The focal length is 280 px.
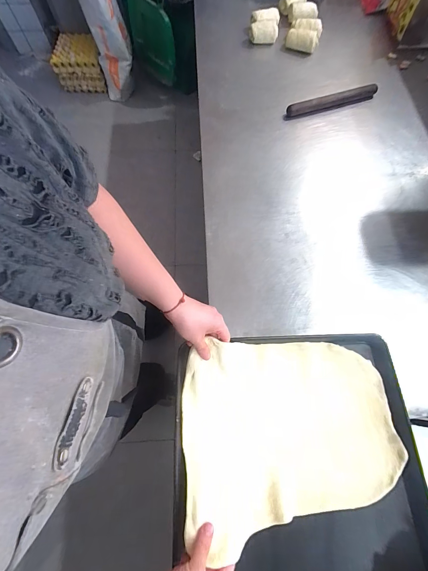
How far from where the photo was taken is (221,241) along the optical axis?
2.143 ft

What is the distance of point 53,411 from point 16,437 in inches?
1.35

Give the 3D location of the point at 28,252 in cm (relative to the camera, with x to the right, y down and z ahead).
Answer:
(-12.7, -2.3, 19.2)

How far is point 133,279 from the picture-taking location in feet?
1.265

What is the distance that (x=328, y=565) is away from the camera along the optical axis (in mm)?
455

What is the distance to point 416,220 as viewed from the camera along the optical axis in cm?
65.9

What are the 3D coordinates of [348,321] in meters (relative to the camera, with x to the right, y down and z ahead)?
(0.282, 0.074, 0.577)

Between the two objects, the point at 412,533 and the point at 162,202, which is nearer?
the point at 412,533

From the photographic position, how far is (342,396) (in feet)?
1.736

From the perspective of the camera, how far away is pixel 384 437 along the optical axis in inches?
19.38

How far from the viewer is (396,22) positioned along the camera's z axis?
0.847m

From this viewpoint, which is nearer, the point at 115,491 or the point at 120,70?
the point at 115,491

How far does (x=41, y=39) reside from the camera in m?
1.945

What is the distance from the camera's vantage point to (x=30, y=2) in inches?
72.66

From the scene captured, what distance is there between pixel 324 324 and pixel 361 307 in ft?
0.319

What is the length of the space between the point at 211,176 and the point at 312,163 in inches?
10.47

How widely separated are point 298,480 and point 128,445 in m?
0.896

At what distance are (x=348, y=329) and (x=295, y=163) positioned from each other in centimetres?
44.0

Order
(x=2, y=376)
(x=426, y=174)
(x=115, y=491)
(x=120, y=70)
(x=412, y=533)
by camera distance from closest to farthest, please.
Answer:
1. (x=2, y=376)
2. (x=412, y=533)
3. (x=426, y=174)
4. (x=115, y=491)
5. (x=120, y=70)

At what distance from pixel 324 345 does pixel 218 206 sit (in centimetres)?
40.1

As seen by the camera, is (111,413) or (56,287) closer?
(56,287)

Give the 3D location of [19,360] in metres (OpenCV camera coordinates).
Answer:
(-0.127, 0.048, 0.184)

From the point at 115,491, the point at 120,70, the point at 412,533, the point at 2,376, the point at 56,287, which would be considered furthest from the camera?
the point at 120,70
